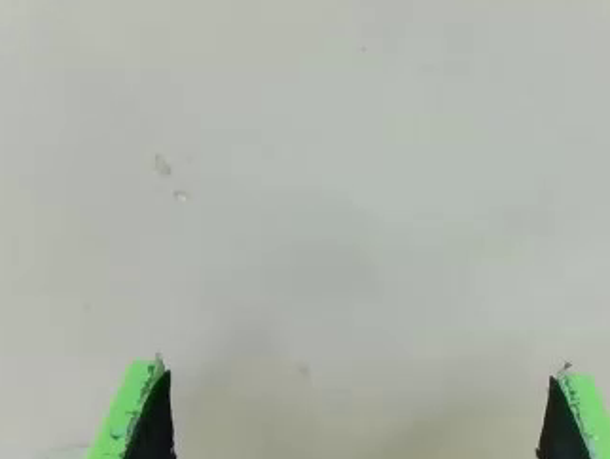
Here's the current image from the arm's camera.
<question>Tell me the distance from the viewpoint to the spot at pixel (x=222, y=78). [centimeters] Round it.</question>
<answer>Roughly 25 cm from the viewpoint.</answer>
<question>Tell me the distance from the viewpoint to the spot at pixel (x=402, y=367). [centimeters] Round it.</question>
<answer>I'd say 23 cm.</answer>
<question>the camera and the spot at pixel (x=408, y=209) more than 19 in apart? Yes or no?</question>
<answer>No.</answer>
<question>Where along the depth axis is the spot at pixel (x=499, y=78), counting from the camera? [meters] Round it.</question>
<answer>The spot at pixel (x=499, y=78) sits about 0.24 m away.</answer>
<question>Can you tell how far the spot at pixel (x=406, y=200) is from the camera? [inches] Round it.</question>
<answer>It's 9 in away.</answer>
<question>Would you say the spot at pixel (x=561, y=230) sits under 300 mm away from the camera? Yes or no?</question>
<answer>Yes.</answer>
